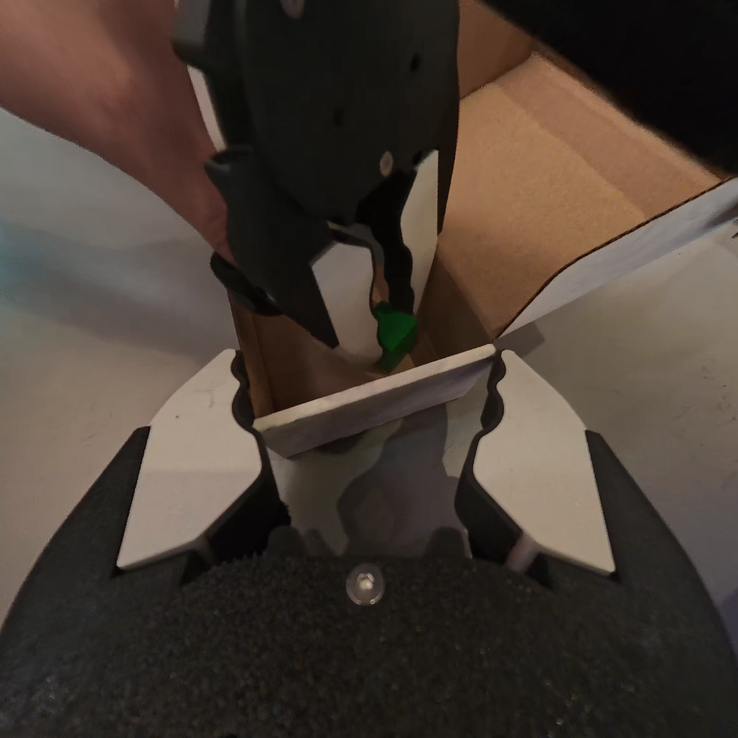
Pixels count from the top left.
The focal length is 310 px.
> Does the gap between the lens and the spot at (227, 496) exceed 0.05 meters? Yes or no?
yes
> Which of the spot at (112, 243) and the spot at (300, 268) is at the front, depth-wise?
the spot at (300, 268)
> Taking 0.2 meters as the threshold, is the spot at (315, 213) beyond it from the camera? Yes or no?
no
> From the spot at (187, 162), how far is the spot at (227, 496)? I need it in metres.
0.087 meters
> Quick one: depth of the spot at (187, 162)? I need it in metres.
0.084 meters
